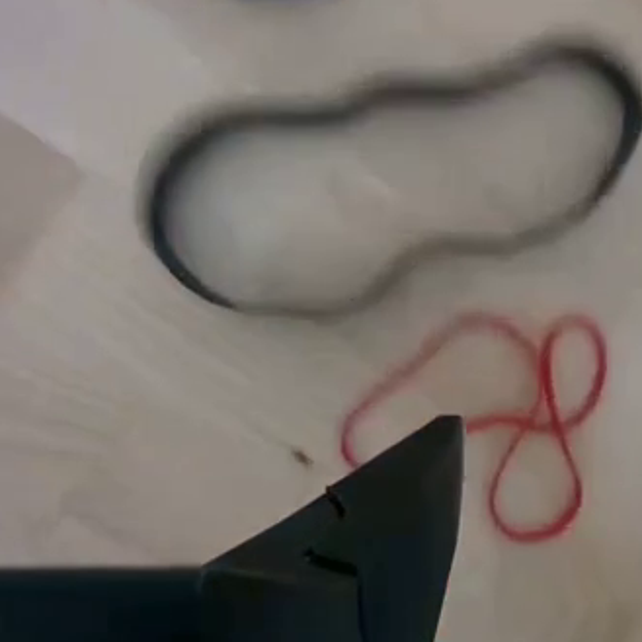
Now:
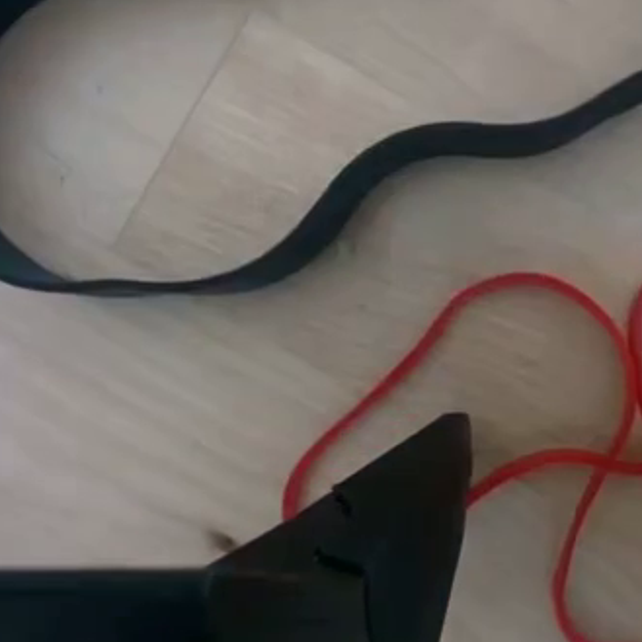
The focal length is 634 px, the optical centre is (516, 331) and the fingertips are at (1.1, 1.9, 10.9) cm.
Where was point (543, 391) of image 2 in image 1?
[492, 382]
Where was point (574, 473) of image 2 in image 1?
[508, 429]
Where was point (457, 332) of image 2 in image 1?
[446, 346]
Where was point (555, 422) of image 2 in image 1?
[497, 398]
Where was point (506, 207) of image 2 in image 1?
[478, 280]
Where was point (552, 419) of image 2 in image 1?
[496, 396]
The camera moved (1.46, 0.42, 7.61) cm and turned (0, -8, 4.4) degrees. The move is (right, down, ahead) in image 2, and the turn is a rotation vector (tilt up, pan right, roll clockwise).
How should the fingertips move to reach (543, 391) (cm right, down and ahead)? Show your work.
Match in image 1: (492, 382)
Lens distortion: small
Corrected for the turn = (492, 382) rotated by (0, 8, -4.4) degrees = (585, 381)
Shift in x = 585 - 543 = 42 px
Pixels from centre = 585 - 516 = 69 px
Depth = (focal length * move right - pixels from centre * move ahead) / shift = (634 * 1.46 - 69 * 7.61) / 42 = (925.64 - 525.09) / 42 = 400.55 / 42 = 9.5 cm
Right of the camera = (x - centre x) * depth / focal length = (543 - 516) * 9.5 / 634 = 0.4 cm
Down from the camera = (y - centre y) * depth / focal length = (391 - 331) * 9.5 / 634 = 0.9 cm
From the fingertips = (right, down, depth) - fingertips = (0.4, 0.9, 9.5) - (1.1, 1.9, 10.9) = (-0.7, -1.0, -1.4) cm
Between the fingers? maybe
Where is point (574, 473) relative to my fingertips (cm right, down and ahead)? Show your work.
Match in image 1: (508, 429)
Lens distortion: small
Corrected for the turn = (508, 429) rotated by (0, 8, -4.4) degrees = (605, 427)
Shift in y = 427 - 473 = -46 px
Pixels from centre = 427 - 331 = 96 px
Depth = (focal length * move down - pixels from centre * move ahead) / shift = (634 * 0.42 - 96 * 7.61) / (-46) = (266.28 - 730.56) / (-46) = -464.28 / (-46) = 10.1 cm
Right of the camera = (x - centre x) * depth / focal length = (574 - 516) * 10.1 / 634 = 0.9 cm
Down from the camera = (y - centre y) * depth / focal length = (473 - 331) * 10.1 / 634 = 2.3 cm
From the fingertips = (right, down, depth) - fingertips = (0.9, 2.3, 10.1) - (1.1, 1.9, 10.9) = (-0.2, 0.4, -0.8) cm
Between the fingers? yes
